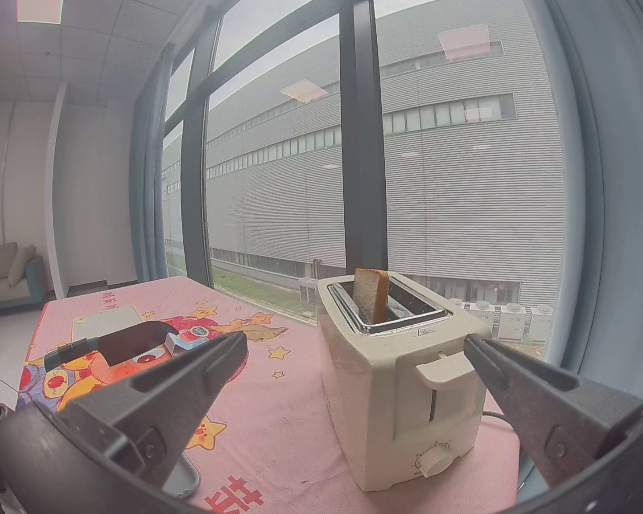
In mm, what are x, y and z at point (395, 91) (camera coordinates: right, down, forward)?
(230, -540, 607)

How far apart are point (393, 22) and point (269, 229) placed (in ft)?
3.534

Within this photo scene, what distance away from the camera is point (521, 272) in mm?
483

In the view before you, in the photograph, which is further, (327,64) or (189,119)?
(189,119)

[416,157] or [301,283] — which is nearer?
[416,157]

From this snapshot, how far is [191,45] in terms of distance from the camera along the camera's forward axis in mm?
1635

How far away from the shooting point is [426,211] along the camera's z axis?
631mm

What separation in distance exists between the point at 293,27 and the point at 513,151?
1213mm

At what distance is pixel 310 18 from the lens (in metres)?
0.774

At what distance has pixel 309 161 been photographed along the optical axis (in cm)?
93.7

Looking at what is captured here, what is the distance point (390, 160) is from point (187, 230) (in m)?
1.557

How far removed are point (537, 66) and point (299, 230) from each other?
106.6cm

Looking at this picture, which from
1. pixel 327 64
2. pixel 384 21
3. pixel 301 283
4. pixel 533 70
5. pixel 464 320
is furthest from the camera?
pixel 301 283

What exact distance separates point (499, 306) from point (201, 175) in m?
1.951

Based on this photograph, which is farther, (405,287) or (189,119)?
(189,119)

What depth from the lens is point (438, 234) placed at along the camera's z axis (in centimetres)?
62.4

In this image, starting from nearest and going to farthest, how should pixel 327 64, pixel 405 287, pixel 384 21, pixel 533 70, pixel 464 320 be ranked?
pixel 464 320, pixel 405 287, pixel 533 70, pixel 384 21, pixel 327 64

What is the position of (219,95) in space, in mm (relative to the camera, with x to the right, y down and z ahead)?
(-767, -1104, 1353)

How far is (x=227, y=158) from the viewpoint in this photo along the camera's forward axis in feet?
4.466

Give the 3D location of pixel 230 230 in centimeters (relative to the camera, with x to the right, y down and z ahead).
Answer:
(-58.9, -15.6, 145.6)

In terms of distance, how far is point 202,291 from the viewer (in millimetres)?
753

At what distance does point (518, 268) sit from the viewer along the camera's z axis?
0.487 metres

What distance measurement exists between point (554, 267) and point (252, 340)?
74.4 centimetres
